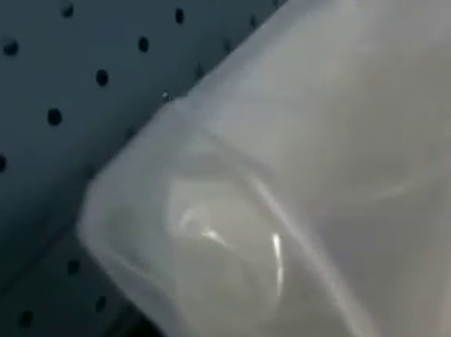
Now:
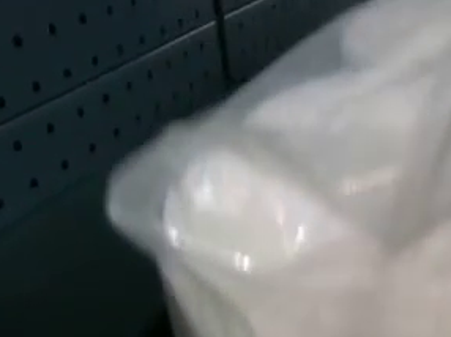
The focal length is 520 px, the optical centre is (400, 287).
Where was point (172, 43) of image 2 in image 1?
out of view
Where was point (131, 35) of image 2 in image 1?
out of view
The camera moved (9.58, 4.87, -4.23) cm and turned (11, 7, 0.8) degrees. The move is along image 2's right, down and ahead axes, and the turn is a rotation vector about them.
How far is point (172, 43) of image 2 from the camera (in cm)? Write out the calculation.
Same point in image 1: out of view, so can't triangulate
Depth by eye ≈ 40.3 cm
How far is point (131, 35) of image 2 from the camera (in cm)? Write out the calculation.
Same point in image 1: out of view, so can't triangulate
Depth by eye ≈ 36.3 cm
